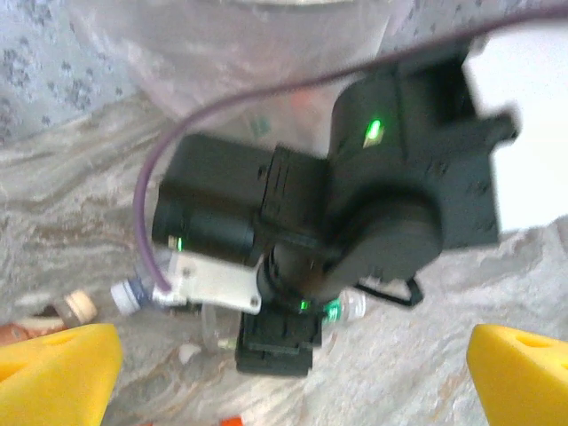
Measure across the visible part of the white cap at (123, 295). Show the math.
Actual size ≈ 3.2 cm
Edges: (117, 284), (132, 313)
Size in the image = √((132 - 117)² + (313 - 284)²) = 33 px
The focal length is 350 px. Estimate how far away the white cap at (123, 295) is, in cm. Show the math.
Depth = focal length · actual size / size in the image = 350 · 3.2 / 33 = 33.9 cm
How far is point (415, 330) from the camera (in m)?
0.380
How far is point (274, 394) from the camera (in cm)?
33.3
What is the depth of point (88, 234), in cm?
42.0
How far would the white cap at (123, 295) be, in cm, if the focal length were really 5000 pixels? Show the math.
Depth = focal length · actual size / size in the image = 5000 · 3.2 / 33 = 484.8 cm
